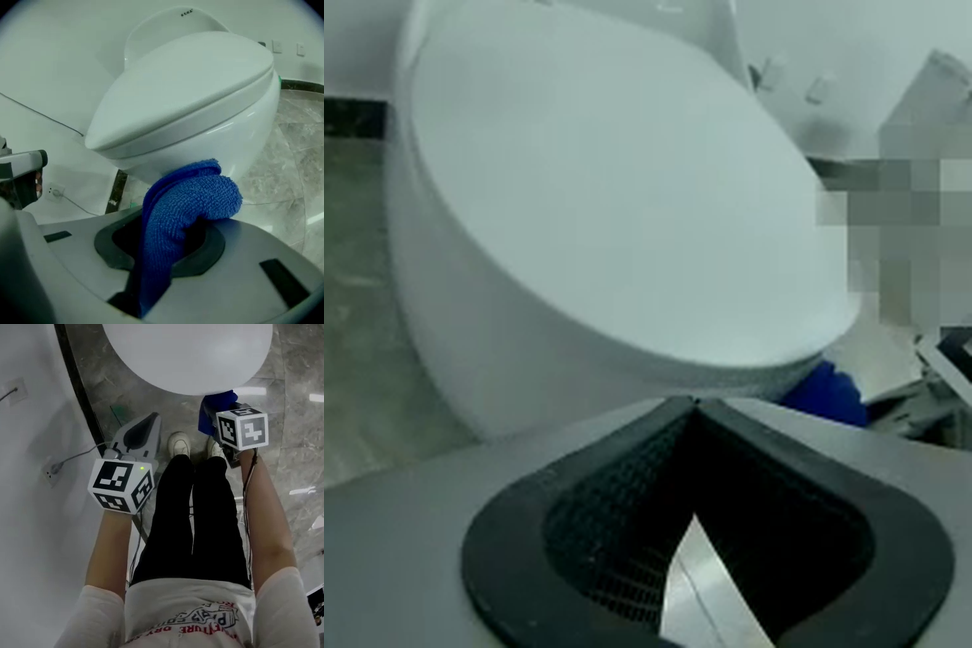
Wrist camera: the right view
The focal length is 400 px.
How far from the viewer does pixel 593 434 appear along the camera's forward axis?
0.320 ft

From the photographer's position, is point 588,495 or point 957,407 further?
point 957,407

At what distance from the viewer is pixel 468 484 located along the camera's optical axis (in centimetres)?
7.8

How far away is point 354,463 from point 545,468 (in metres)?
0.525

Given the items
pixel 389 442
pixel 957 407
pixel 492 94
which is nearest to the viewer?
pixel 957 407

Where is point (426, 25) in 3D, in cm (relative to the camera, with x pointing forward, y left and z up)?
(26.6, 20.6, 24.8)

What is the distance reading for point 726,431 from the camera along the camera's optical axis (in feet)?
0.323

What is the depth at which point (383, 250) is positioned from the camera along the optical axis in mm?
619

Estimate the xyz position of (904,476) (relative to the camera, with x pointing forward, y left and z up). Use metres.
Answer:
(0.074, -0.050, -0.034)

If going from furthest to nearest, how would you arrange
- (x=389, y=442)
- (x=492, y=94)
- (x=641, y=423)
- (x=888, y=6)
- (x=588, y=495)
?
(x=888, y=6) → (x=389, y=442) → (x=492, y=94) → (x=641, y=423) → (x=588, y=495)

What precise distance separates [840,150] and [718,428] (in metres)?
1.712

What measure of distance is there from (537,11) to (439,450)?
53.7 centimetres

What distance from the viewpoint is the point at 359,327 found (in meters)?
0.541

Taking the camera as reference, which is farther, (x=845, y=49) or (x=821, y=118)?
(x=821, y=118)

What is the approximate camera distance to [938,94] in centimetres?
86.2

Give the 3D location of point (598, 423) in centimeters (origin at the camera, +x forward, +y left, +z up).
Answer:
(10.4, 1.2, -2.5)

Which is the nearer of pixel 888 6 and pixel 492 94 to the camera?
pixel 492 94

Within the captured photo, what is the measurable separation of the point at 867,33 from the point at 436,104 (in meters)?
1.391

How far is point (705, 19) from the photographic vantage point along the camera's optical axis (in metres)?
0.444

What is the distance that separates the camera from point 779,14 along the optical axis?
832 mm

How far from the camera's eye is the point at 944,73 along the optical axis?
0.825 meters

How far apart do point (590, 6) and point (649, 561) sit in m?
0.533

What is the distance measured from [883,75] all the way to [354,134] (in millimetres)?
1690
